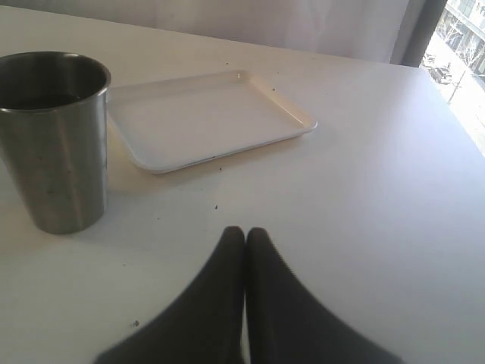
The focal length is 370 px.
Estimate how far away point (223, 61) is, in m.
0.64
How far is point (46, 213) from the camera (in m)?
0.29
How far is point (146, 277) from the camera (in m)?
0.28
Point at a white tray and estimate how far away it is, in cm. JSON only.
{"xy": [179, 123], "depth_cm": 45.9}
